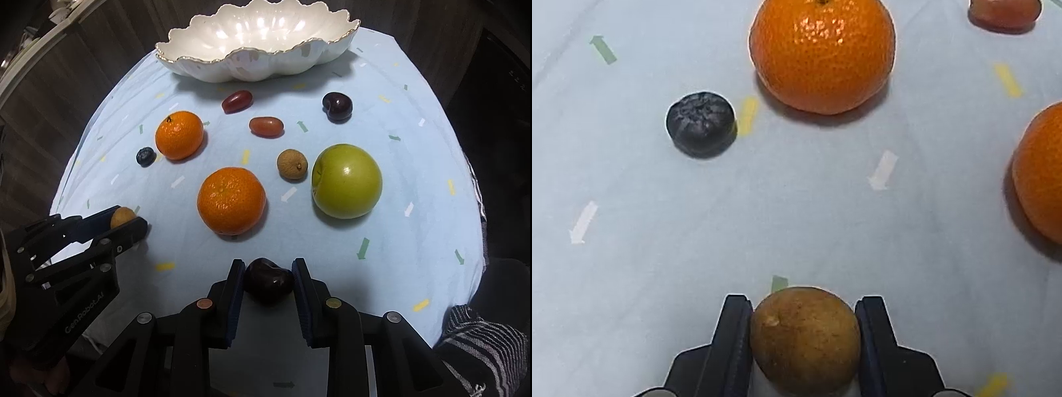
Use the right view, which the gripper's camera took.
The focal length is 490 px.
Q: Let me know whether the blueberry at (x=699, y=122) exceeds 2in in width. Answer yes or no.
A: no
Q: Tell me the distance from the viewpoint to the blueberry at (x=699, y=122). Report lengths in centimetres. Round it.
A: approx. 15cm
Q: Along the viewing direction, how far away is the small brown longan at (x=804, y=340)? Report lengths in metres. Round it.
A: approx. 0.10m
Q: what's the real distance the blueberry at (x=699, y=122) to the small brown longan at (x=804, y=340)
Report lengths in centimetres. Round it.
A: approx. 8cm
